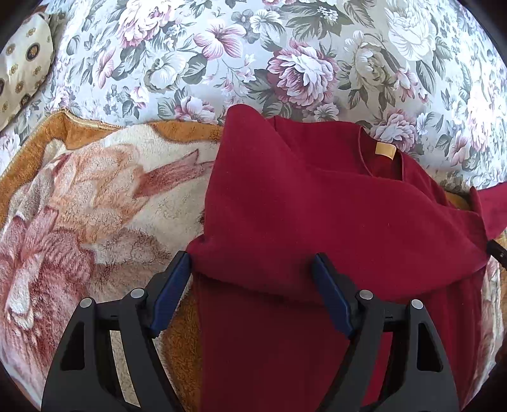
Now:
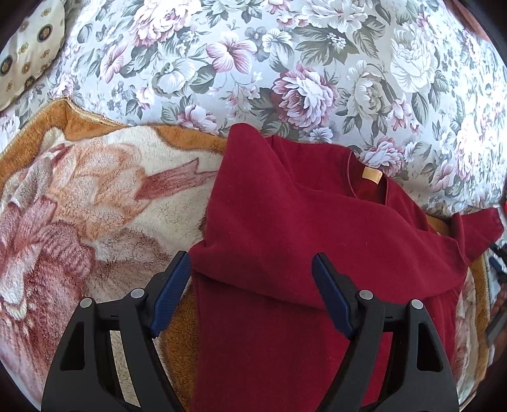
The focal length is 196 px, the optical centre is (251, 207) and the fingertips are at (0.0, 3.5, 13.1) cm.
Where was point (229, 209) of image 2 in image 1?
[228, 199]
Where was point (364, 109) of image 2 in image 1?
[368, 81]
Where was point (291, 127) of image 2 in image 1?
[293, 107]
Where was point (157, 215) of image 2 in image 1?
[155, 211]
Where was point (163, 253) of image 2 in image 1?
[162, 251]
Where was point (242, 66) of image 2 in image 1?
[233, 50]
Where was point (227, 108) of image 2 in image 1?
[223, 95]
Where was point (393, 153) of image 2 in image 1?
[405, 126]
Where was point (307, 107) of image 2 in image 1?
[308, 84]
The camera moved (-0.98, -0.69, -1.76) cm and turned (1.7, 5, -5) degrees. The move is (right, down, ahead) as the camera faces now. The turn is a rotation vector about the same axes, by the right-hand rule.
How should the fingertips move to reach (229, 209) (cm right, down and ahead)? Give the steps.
In image 1: (228, 199)
Lens distortion: small
Corrected for the turn = (228, 199) rotated by (-1.7, -5, 5) degrees = (211, 202)
Disparity in x = 211 - 229 = -18 px
Pixels from centre = 211 - 251 = -40 px
Depth = (focal length * move right - pixels from centre * move ahead) / disparity = (196 * (-0.98) - (-40) * (-1.76)) / (-18) = (-192.08 - 70.4) / (-18) = -262.48 / (-18) = 14.6 cm
Right of the camera = (x - centre x) * depth / focal length = (229 - 251) * 14.6 / 196 = -1.6 cm
Down from the camera = (y - centre y) * depth / focal length = (209 - 207) * 14.6 / 196 = 0.1 cm
Offset = (right, down, depth) - fingertips = (-1.6, 0.1, 14.6) - (0.0, 3.5, 13.1) = (-1.6, -3.4, 1.5) cm
Between the fingers? no
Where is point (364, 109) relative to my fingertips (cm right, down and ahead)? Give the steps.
In image 1: (368, 81)
Lens distortion: too large to triangulate
Depth ≈ 20.5 cm
Right of the camera ≈ 15.1 cm
Down from the camera ≈ -13.1 cm
Offset = (right, down, depth) - fingertips = (15.1, -13.1, 20.5) - (0.0, 3.5, 13.1) = (15.1, -16.6, 7.4) cm
Between the fingers? no
